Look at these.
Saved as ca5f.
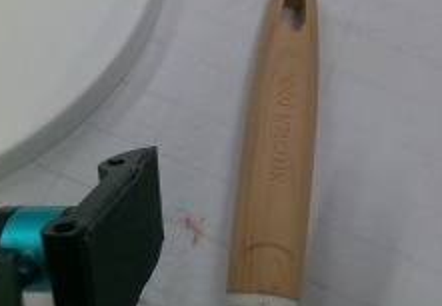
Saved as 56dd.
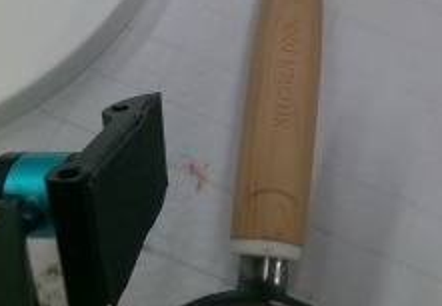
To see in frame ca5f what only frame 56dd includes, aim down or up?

Down

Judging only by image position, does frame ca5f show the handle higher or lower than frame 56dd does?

Lower

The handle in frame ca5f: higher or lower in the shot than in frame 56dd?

Lower

